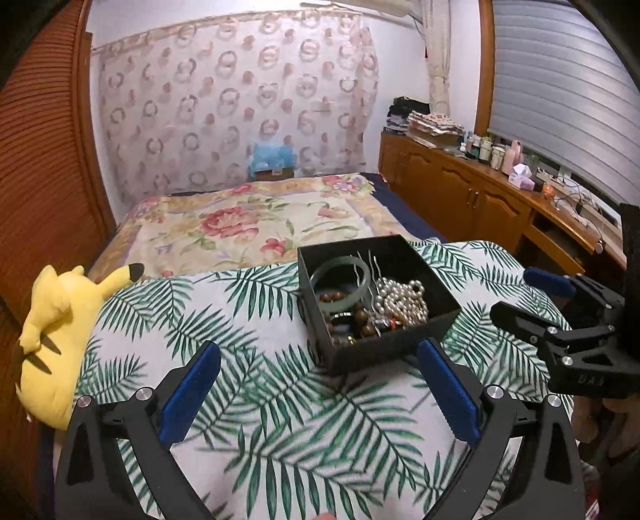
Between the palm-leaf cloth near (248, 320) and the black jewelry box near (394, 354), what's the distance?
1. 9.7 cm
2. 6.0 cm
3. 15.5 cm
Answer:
3.
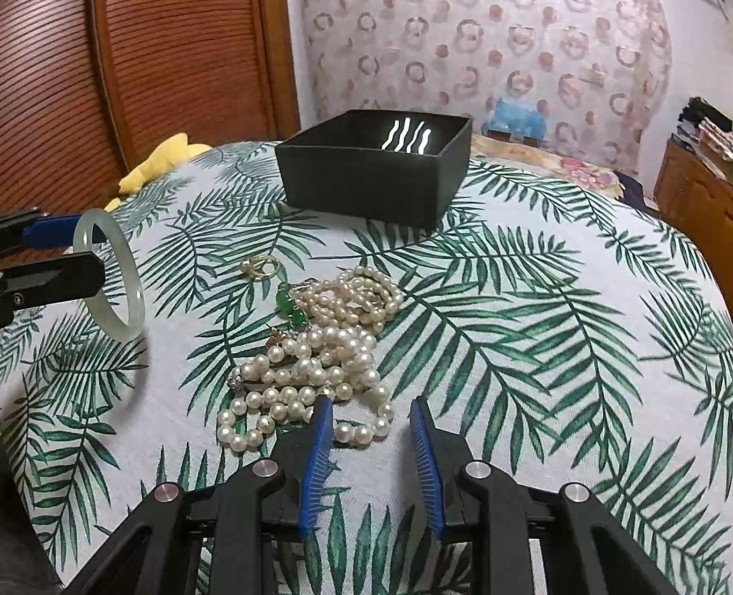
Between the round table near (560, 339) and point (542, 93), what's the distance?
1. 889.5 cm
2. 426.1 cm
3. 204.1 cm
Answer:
3.
